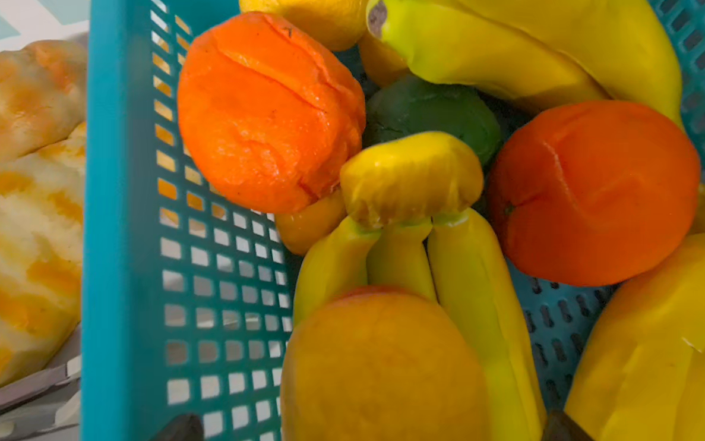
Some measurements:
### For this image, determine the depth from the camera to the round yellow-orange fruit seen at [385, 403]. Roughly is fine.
roughly 4 inches

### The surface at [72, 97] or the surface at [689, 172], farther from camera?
the surface at [72, 97]

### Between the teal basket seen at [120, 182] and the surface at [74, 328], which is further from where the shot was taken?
the surface at [74, 328]

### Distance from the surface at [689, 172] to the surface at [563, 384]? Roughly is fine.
roughly 4 inches

